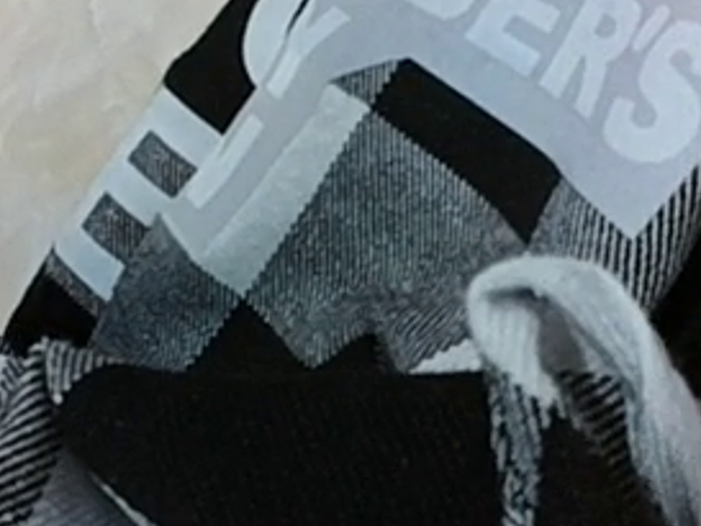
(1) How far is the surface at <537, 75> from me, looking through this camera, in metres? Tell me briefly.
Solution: From where the picture was taken, the surface at <537, 75> is about 0.105 m away.
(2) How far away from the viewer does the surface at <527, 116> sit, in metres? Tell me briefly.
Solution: In camera coordinates, the surface at <527, 116> has a depth of 0.105 m.
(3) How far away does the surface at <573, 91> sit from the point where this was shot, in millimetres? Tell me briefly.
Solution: The surface at <573, 91> appears at a camera distance of 99 mm.
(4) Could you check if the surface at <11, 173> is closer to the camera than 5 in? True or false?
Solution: false
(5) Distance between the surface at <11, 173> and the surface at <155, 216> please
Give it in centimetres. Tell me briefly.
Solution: Going straight from the surface at <11, 173> to the surface at <155, 216> covers 8.1 cm.
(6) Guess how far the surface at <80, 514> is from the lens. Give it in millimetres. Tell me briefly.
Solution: From the viewpoint of this photo, the surface at <80, 514> is 78 mm away.
